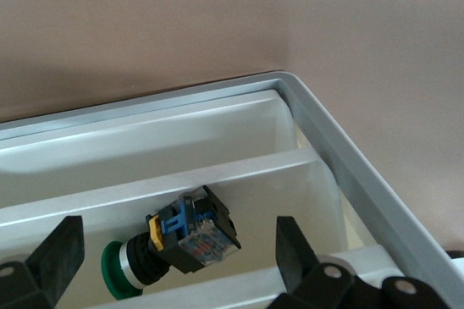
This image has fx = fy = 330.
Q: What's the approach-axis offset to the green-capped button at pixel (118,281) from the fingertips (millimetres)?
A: 24 millimetres
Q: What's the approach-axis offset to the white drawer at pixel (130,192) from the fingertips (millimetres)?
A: 24 millimetres
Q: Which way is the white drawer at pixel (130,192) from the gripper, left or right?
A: Left
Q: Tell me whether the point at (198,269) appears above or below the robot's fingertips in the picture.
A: Below
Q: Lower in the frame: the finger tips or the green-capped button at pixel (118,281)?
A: The green-capped button at pixel (118,281)
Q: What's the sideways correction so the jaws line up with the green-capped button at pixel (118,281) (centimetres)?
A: 3.8 centimetres left
